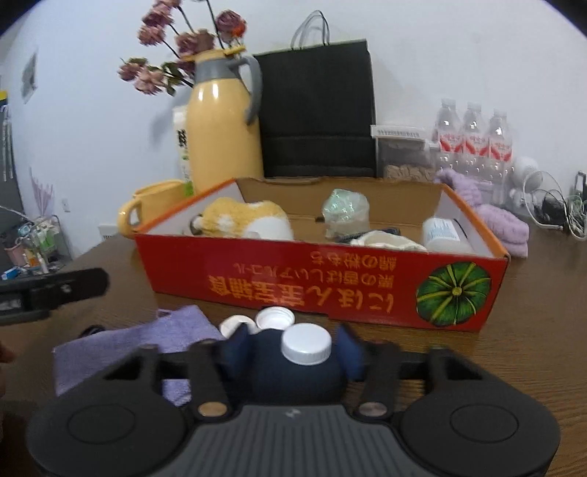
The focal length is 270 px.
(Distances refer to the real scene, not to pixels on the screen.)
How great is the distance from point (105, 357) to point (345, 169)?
496mm

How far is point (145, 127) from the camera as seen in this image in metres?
0.743

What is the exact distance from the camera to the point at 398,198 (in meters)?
0.361

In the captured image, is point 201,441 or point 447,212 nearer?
point 201,441

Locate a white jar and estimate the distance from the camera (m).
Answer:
(441,231), 0.201 m

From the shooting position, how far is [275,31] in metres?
0.485

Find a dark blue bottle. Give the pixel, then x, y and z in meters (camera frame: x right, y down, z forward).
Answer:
[299,377], at (0.002, 0.046, 0.106)

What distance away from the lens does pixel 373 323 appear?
208 millimetres

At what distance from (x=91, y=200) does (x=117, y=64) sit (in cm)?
66.2

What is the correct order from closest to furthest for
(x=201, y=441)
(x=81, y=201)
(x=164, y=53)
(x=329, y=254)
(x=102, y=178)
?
(x=201, y=441) < (x=329, y=254) < (x=164, y=53) < (x=102, y=178) < (x=81, y=201)

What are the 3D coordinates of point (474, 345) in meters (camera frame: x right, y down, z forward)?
(0.142, 0.064, 0.174)

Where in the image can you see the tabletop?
(532, 348)

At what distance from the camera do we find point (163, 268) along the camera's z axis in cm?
24.3

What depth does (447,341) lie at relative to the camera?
0.600 feet

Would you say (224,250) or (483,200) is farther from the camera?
(483,200)

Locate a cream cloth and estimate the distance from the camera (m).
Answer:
(385, 242), 0.186 m

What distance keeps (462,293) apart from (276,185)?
314 millimetres

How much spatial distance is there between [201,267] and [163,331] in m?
0.064

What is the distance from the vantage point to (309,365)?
0.111m

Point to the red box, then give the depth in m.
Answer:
[323, 282], 0.199 m

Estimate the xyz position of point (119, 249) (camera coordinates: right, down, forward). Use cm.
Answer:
(-29.3, -2.5, 39.2)

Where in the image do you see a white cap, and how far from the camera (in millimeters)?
(305, 343), 115 millimeters

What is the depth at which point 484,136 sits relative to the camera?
43.0cm
